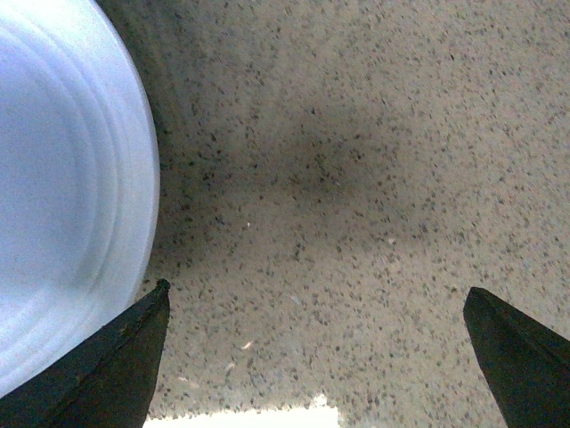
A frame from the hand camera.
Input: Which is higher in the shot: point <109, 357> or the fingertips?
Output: In the shot, the fingertips appear higher than point <109, 357>.
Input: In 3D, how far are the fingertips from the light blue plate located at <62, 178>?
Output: I'd put it at 11.6 centimeters.
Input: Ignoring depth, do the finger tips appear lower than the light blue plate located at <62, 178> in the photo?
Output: Yes.
